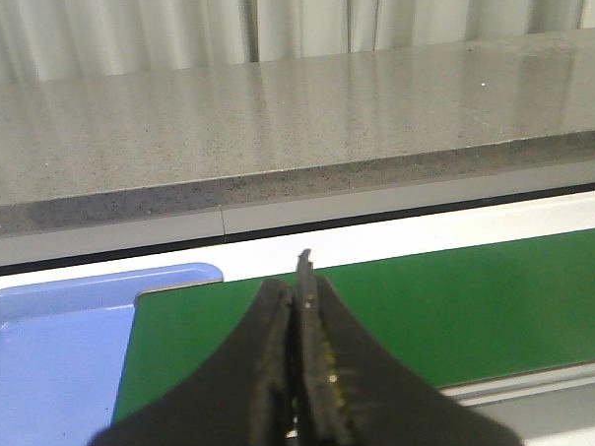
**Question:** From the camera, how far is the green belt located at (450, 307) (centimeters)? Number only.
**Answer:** 40.0

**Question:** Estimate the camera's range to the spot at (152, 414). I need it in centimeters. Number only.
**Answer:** 6.6

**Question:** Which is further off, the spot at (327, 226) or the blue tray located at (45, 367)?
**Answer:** spot at (327, 226)

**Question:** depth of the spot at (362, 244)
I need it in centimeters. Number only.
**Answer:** 61.0

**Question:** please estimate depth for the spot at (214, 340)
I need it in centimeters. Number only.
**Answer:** 38.7

